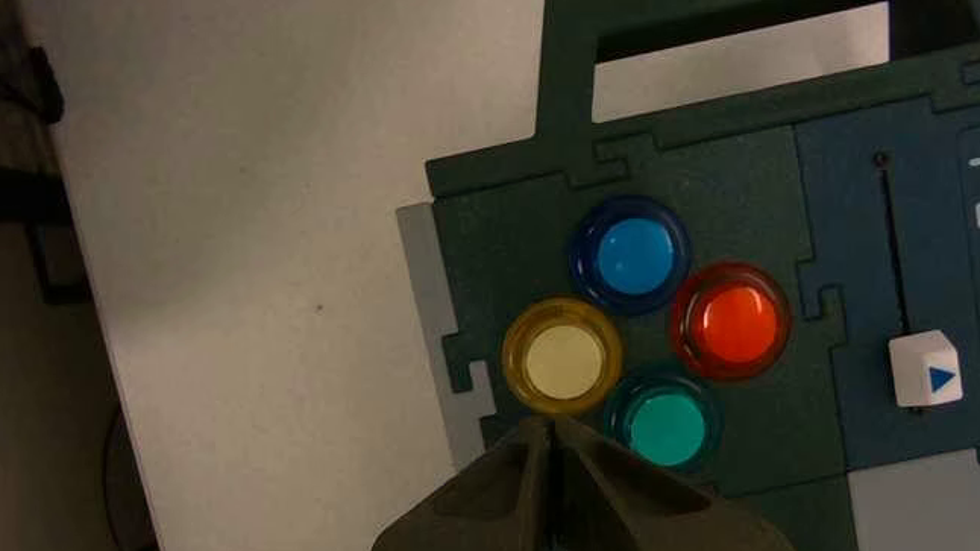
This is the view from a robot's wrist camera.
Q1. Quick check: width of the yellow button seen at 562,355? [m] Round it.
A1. 0.03 m

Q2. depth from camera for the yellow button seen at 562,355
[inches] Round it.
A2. 7 in

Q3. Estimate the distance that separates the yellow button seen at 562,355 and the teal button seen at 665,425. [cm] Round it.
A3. 3 cm

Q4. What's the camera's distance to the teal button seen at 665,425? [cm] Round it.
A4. 17 cm

